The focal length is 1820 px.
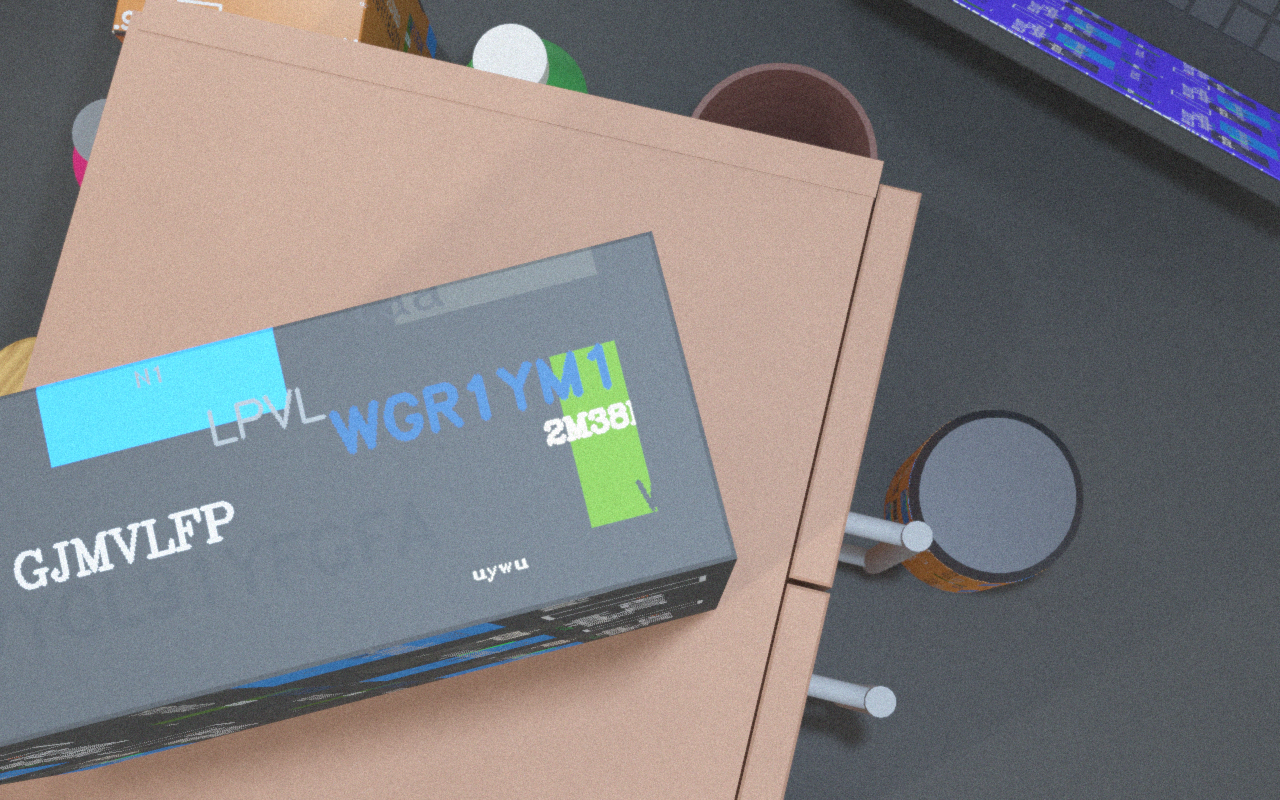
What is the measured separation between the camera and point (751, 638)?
0.58 m

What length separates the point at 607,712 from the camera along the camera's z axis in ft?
1.89

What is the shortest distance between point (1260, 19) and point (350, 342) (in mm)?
708

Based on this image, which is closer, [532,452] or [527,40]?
[532,452]

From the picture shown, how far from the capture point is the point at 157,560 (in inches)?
12.00

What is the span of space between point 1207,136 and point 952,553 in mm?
198

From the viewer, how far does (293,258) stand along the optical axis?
23.58 inches

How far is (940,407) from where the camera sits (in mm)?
885

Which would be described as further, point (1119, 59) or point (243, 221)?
point (1119, 59)

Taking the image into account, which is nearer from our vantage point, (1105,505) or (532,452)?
(532,452)

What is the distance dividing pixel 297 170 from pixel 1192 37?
1.624ft

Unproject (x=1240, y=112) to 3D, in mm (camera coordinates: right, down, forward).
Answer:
(271, -130, 820)

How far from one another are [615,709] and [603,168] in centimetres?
17.6

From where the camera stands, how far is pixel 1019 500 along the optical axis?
768mm

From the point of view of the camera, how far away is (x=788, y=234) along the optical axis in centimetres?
59.5

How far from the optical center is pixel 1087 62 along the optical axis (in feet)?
2.41

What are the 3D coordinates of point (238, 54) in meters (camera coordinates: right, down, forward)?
(-0.135, -0.116, 0.610)
